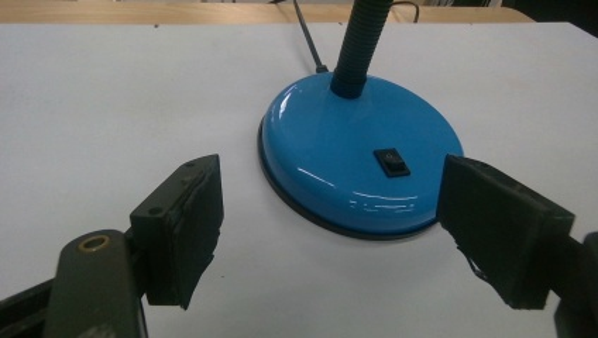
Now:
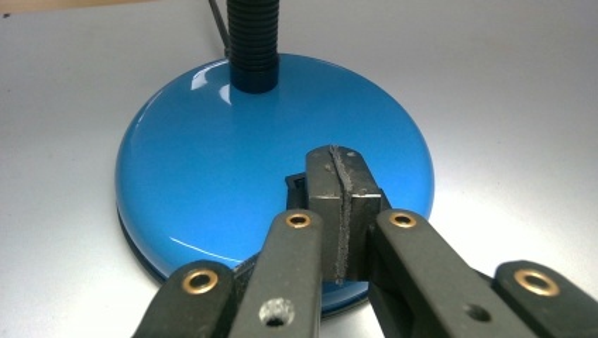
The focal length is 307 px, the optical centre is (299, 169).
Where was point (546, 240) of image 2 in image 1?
hidden
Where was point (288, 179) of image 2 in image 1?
[376, 151]
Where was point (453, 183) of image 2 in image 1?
hidden
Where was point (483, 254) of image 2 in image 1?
hidden
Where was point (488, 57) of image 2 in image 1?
[508, 92]
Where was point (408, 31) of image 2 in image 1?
[447, 66]
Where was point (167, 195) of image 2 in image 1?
[303, 151]
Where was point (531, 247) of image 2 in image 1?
hidden
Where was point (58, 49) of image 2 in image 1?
[197, 54]
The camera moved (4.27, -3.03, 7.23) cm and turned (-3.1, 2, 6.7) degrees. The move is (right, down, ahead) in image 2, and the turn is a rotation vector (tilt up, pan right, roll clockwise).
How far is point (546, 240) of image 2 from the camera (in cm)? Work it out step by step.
In image 1: hidden, so can't triangulate
Depth: about 14.1 cm
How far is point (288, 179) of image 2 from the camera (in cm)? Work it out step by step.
In image 1: (376, 151)
Lens distortion: small
Without the rotation = (376, 151) rotated by (3.1, -2, -6.7) degrees = (362, 126)
Shift in x = 362 - 288 = 74 px
Pixels from centre = 362 - 299 = 63 px
Depth = (focal length * move right - pixels from centre * move ahead) / shift = (307 * 4.27 - 63 * 7.23) / 74 = (1310.89 - 455.49) / 74 = 855.4 / 74 = 11.6 cm
